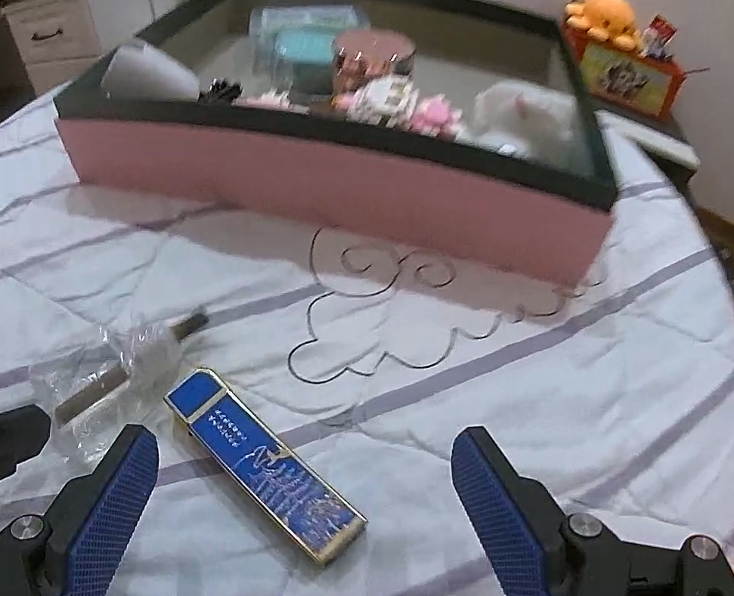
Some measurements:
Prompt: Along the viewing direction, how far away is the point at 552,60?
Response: 308 millimeters

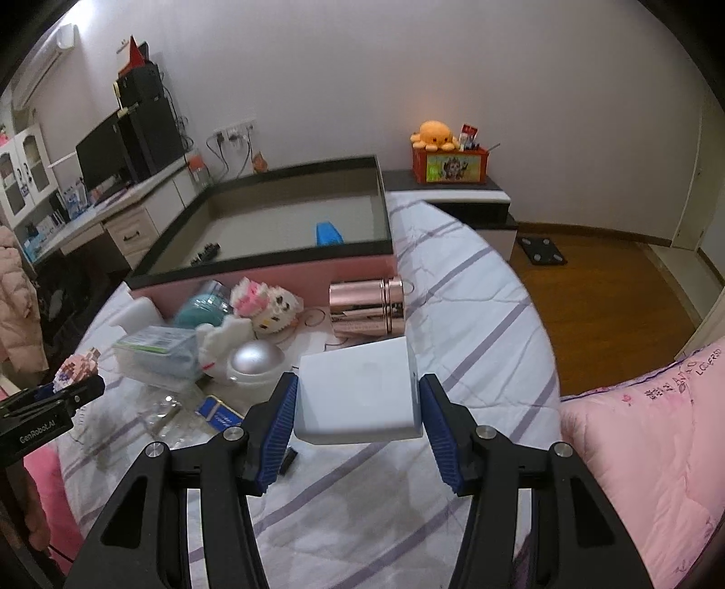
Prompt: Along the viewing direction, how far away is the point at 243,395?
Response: 168 millimeters

